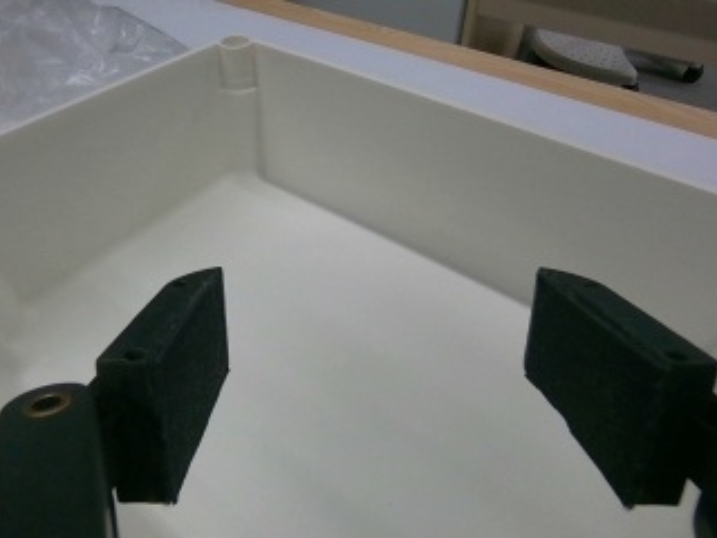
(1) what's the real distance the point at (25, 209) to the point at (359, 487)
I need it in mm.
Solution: About 180 mm
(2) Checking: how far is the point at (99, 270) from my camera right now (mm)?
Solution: About 240 mm
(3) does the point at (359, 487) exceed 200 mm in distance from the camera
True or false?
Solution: False
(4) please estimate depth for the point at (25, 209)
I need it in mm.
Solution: About 203 mm
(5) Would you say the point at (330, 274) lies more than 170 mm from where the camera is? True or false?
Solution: True
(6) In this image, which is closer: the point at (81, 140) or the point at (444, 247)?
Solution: The point at (81, 140)
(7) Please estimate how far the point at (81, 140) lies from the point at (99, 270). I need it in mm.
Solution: About 65 mm
